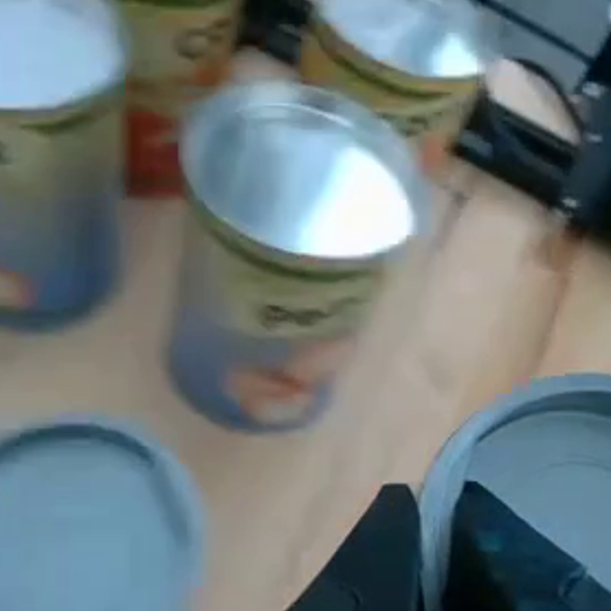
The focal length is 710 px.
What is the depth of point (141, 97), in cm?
26.0
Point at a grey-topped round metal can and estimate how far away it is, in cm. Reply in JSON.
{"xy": [306, 185], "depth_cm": 19.4}
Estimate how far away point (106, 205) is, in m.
0.228
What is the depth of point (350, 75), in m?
0.241
